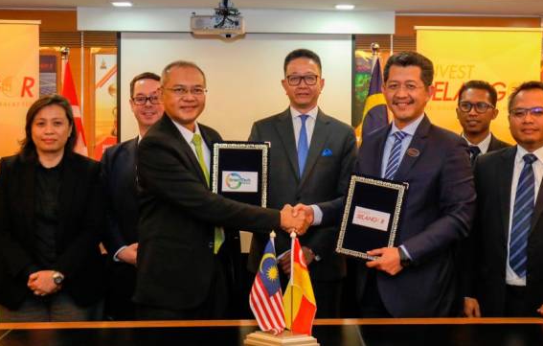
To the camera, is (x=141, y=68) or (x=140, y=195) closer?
(x=140, y=195)

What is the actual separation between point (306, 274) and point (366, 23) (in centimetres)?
515

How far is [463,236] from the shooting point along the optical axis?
3521 millimetres

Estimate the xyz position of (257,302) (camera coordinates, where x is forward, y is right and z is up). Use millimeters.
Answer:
(2826, -52, -473)

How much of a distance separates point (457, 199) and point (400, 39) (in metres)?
4.49

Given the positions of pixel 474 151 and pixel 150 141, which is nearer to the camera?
pixel 150 141

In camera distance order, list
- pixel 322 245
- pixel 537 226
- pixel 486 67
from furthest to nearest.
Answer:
pixel 486 67
pixel 322 245
pixel 537 226

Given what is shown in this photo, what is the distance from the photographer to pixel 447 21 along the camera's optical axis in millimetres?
7774

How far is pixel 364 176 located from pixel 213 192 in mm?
770

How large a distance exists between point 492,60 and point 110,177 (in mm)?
4075

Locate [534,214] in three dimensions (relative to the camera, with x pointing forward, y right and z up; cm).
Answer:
(353, 122, -19)

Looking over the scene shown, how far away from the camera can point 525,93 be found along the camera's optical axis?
367cm

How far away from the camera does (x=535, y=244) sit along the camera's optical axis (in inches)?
138

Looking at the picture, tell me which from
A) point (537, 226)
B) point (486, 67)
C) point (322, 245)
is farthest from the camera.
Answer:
point (486, 67)

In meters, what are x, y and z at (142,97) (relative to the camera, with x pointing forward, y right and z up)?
(4.98, -0.83, 0.49)

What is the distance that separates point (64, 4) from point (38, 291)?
13.6 ft

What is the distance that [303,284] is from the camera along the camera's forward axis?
285cm

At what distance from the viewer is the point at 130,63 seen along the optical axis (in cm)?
767

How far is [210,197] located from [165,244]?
31cm

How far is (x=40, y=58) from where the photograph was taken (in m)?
7.72

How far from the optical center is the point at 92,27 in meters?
7.54

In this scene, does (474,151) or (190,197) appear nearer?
(190,197)

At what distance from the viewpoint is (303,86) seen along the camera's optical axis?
4.36 m
